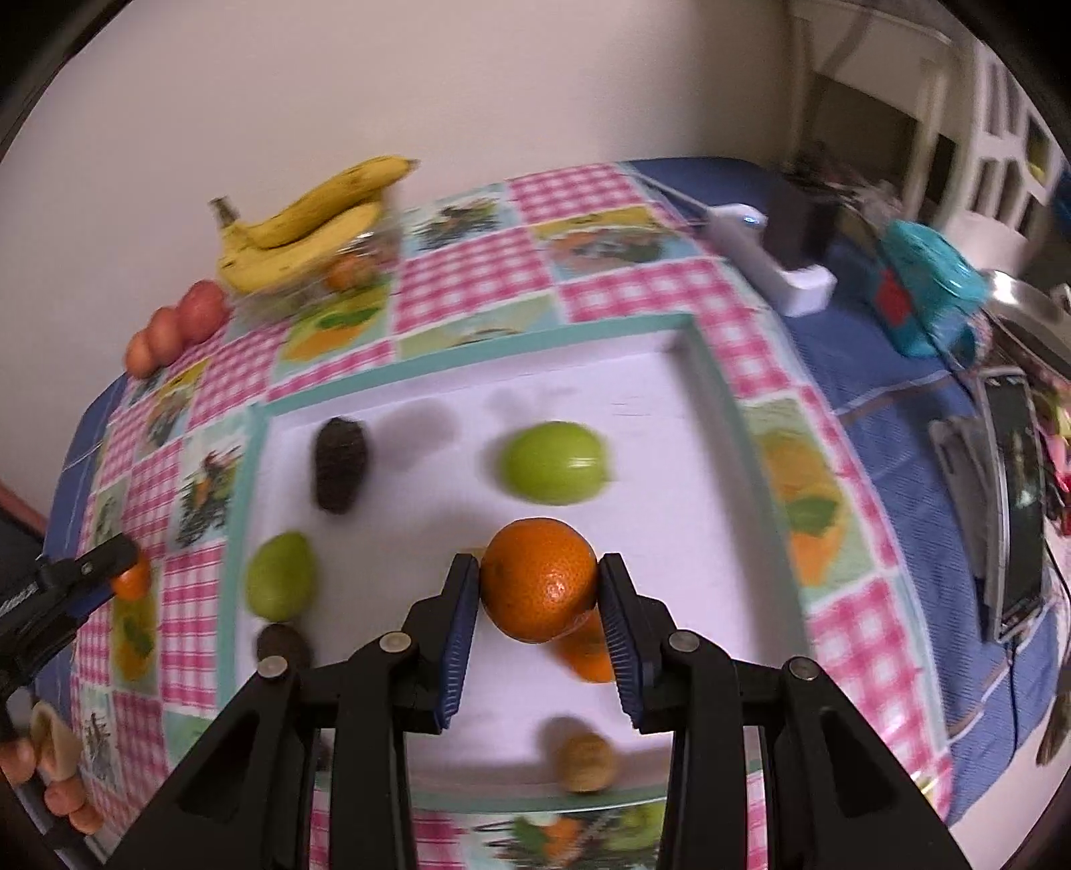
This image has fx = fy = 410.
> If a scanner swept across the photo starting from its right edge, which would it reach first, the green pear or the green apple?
The green apple
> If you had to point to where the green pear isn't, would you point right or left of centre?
Right
